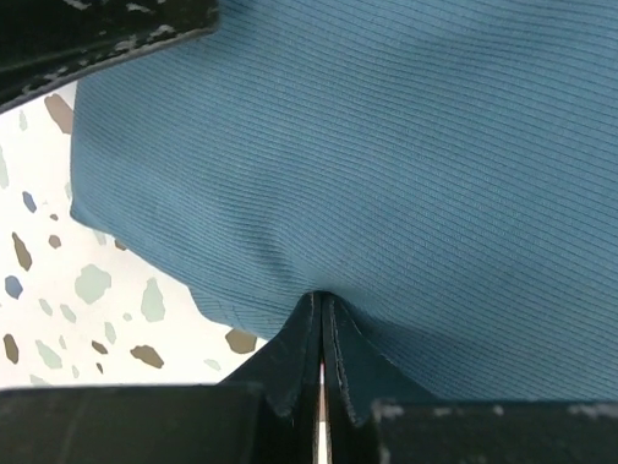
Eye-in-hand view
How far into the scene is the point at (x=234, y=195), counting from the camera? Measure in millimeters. About 137 mm from the camera.
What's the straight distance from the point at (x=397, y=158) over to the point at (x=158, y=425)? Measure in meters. Roughly 0.095 m in a straight line.
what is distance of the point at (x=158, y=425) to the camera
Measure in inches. Depth: 1.3 in.
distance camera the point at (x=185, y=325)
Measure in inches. Close to 7.7 in.
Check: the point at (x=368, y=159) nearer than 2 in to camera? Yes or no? no
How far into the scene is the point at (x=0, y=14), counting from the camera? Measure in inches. The camera is 3.2 in from the point at (x=0, y=14).
